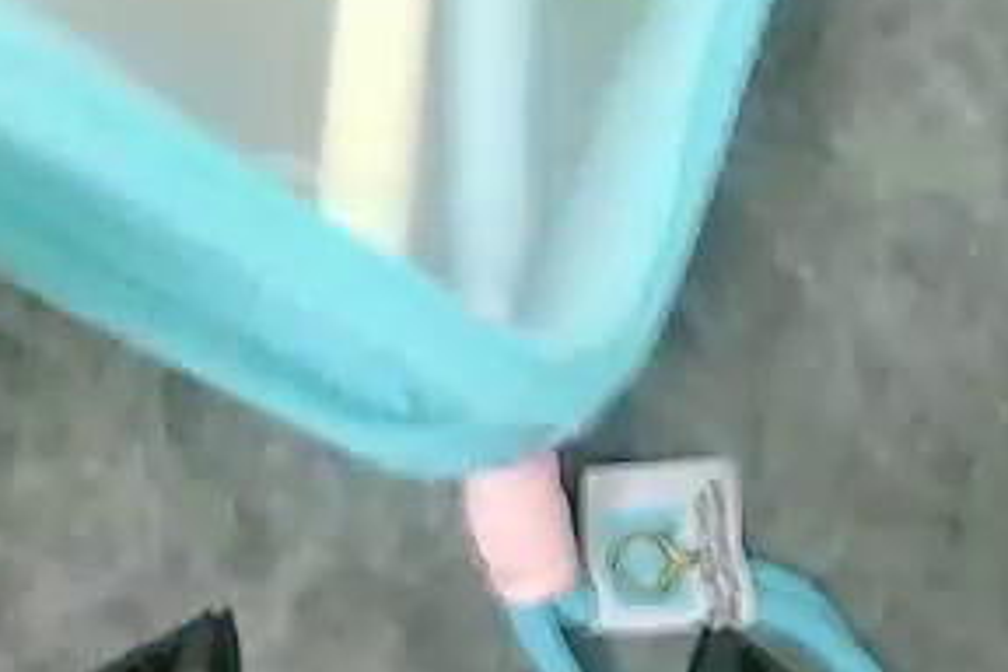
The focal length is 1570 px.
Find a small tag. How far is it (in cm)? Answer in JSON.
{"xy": [666, 544], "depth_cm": 27.6}
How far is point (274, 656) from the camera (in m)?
0.272
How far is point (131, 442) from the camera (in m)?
0.266
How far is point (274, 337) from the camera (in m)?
0.200
